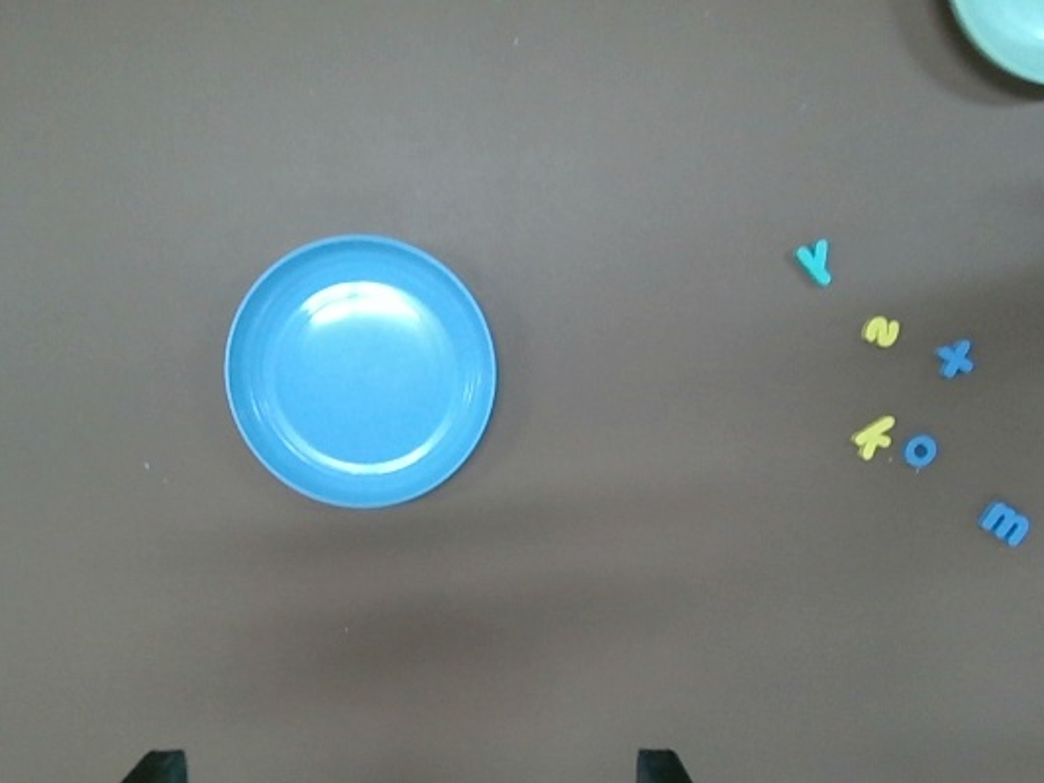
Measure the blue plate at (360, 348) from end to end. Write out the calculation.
Real size ≈ 19.8 cm
Opposite edges: (361, 236), (361, 507)
Size in pixels = 507 - 236 = 271 px
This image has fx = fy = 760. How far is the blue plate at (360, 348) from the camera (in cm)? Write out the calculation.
Depth = focal length * real size / size in pixels = 760 * 19.8 / 271 = 55.5 cm
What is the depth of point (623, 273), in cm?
57.1
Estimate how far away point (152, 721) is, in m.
0.63
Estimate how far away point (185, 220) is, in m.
0.56
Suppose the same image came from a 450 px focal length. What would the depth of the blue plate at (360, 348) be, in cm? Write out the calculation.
Depth = focal length * real size / size in pixels = 450 * 19.8 / 271 = 32.9 cm
